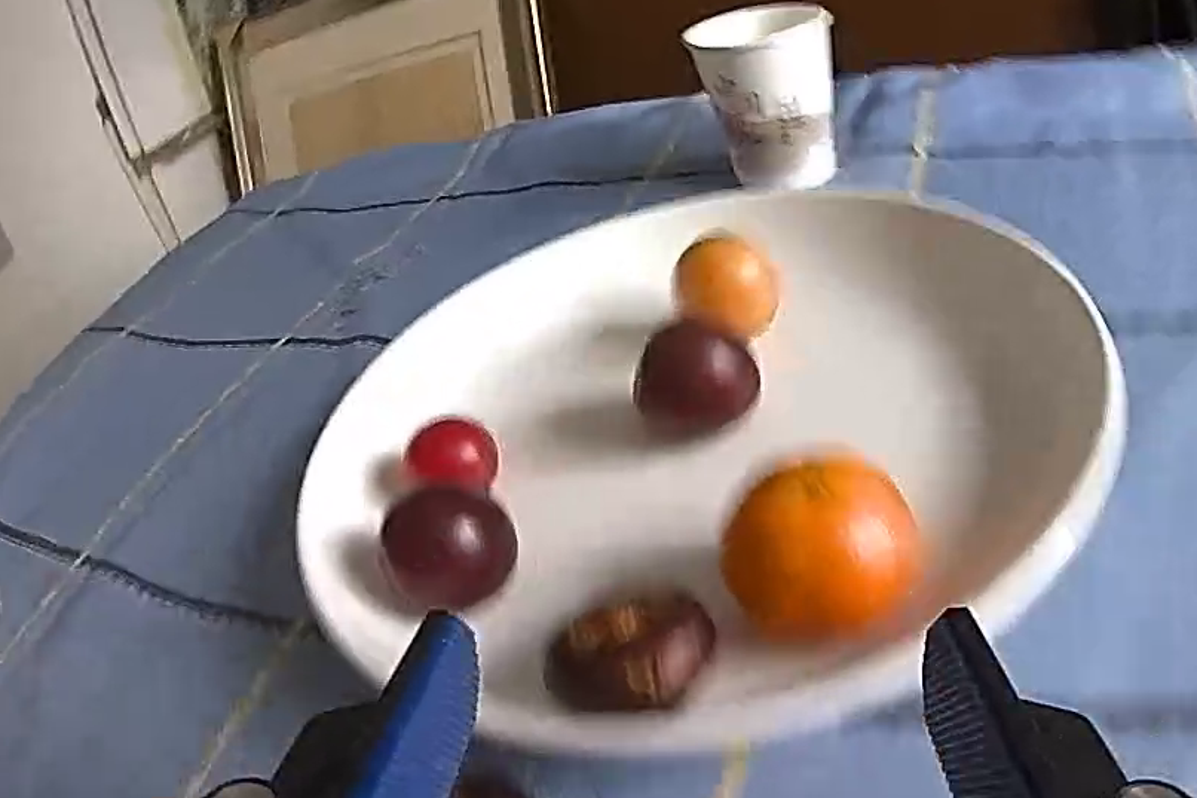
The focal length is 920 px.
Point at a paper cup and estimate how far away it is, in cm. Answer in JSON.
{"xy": [759, 63], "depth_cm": 42.0}
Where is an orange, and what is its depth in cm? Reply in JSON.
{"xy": [826, 538], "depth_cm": 20.5}
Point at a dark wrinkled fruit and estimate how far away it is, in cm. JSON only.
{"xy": [636, 653], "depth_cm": 20.2}
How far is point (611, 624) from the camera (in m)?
0.21
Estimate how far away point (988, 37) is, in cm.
115.4
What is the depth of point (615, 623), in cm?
21.0
